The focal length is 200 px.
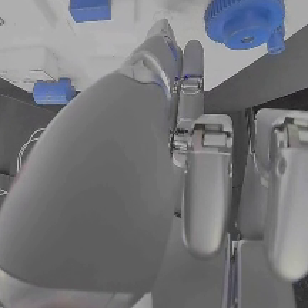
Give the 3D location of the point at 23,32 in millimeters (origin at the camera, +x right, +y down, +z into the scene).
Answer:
(-111, -79, 124)

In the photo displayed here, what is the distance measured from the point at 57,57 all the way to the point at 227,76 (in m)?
0.24

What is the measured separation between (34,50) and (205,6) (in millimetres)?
172

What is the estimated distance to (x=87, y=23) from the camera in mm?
125

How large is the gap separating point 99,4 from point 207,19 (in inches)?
3.09

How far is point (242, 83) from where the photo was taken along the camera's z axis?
329mm

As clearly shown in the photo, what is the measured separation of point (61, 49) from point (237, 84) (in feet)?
0.99

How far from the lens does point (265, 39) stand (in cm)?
11.8

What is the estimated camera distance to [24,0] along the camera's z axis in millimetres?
87

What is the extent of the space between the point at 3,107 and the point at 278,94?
166.4 cm

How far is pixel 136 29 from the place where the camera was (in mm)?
142

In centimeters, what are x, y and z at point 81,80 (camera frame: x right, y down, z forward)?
(-11.6, -9.3, 28.7)

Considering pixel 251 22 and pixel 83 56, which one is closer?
pixel 251 22

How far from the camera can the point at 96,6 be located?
0.08 meters

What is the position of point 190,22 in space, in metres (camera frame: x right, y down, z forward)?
(0.031, -0.081, 0.136)

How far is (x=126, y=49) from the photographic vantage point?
0.18 meters

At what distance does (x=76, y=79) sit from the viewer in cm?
27.7

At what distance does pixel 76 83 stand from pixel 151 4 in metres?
0.23

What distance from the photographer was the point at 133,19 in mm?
122
